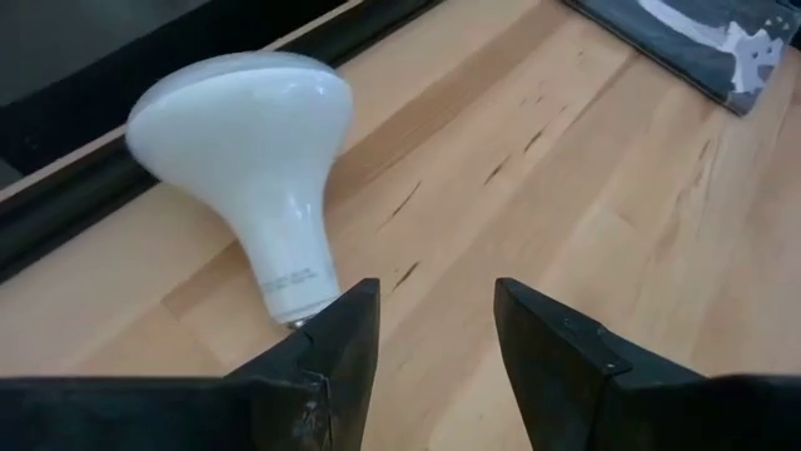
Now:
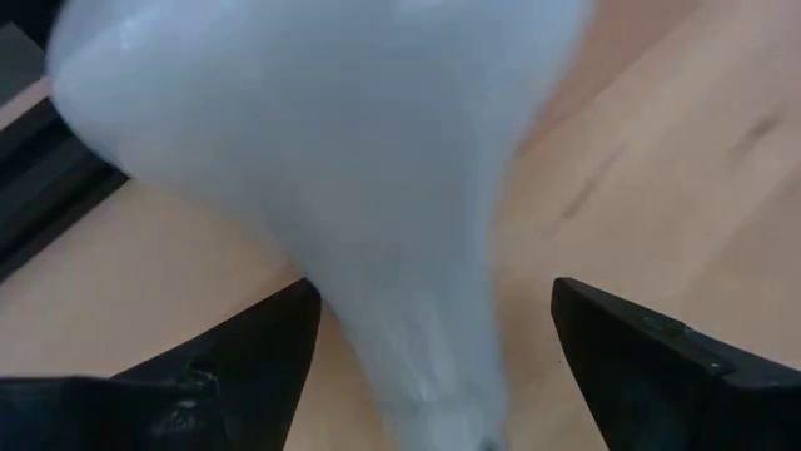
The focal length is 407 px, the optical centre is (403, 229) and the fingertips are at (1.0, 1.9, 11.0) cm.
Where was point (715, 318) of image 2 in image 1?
[472, 279]
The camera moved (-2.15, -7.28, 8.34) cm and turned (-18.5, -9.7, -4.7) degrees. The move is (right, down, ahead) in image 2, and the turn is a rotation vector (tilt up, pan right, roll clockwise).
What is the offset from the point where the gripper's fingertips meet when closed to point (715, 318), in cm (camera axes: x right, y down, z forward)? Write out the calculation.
In image 1: (472, 279)
Lens distortion: small
With the camera's turn undone = (472, 279) rotated by (18.5, 9.7, 4.7) degrees = (548, 154)
Disparity in x = 548 - 715 = -167 px
Pixels from centre = 548 - 403 = 145 px
Depth = (focal length * move right - pixels from centre * move ahead) / disparity = (407 * (-2.15) - 145 * 8.34) / (-167) = (-875.05 - 1209.3) / (-167) = -2084.35 / (-167) = 12.5 cm
Right of the camera = (x - centre x) * depth / focal length = (715 - 403) * 12.5 / 407 = 9.6 cm
Down from the camera = (y - centre y) * depth / focal length = (318 - 229) * 12.5 / 407 = 2.7 cm
From the fingertips = (right, down, depth) - fingertips = (9.6, 2.7, 12.5) - (1.0, 1.9, 11.0) = (8.6, 0.8, 1.5) cm
Between the fingers? no
